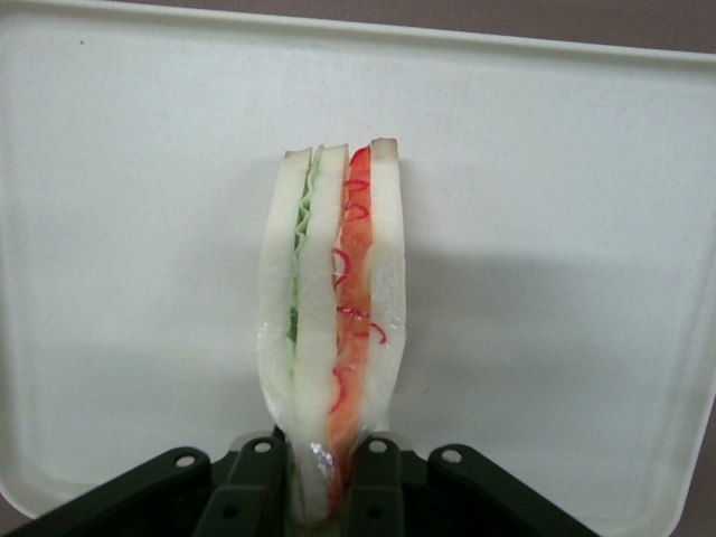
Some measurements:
Locate the sandwich and estimate the distance from the camera (mm).
Answer:
(332, 324), 134 millimetres
depth of the spot at (337, 313)
Reply in plain English.
Answer:
The range from the camera to the spot at (337, 313) is 136 millimetres.
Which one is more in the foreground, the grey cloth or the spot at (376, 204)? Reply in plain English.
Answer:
I can't tell, because I don't see any grey cloth.
